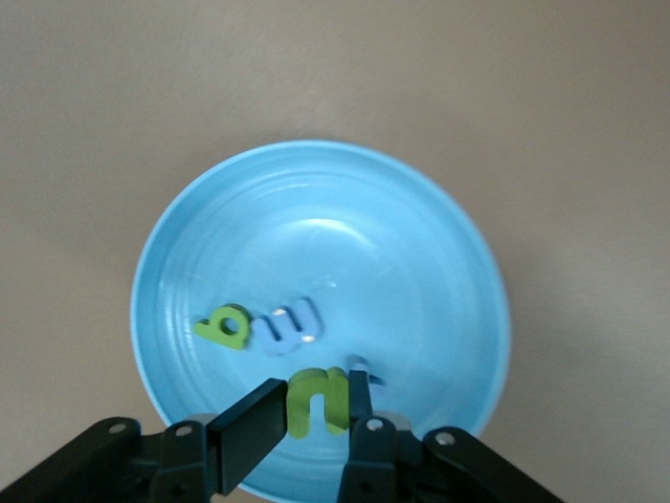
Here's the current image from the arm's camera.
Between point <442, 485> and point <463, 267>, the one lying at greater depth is point <463, 267>.
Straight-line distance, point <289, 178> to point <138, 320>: 11.4 cm.
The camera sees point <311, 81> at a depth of 22.0 cm.
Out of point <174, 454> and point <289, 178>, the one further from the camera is point <289, 178>.
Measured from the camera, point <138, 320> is 22.3 cm away.
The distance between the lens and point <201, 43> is 22.4 cm.
